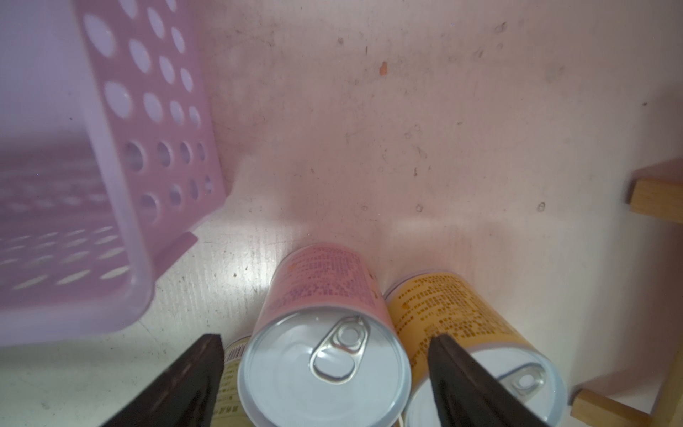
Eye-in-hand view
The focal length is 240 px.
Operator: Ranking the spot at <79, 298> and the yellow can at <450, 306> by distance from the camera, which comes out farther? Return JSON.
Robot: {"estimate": "yellow can at <450, 306>"}
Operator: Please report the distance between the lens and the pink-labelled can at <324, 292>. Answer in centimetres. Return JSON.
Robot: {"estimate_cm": 10.5}
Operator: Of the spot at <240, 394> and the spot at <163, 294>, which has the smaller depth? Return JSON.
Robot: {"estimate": "spot at <240, 394>"}
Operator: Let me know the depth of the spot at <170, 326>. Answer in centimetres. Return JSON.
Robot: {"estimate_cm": 16.8}
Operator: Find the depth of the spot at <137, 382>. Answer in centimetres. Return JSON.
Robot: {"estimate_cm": 17.9}
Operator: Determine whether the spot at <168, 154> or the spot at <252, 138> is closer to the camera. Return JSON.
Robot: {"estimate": "spot at <168, 154>"}
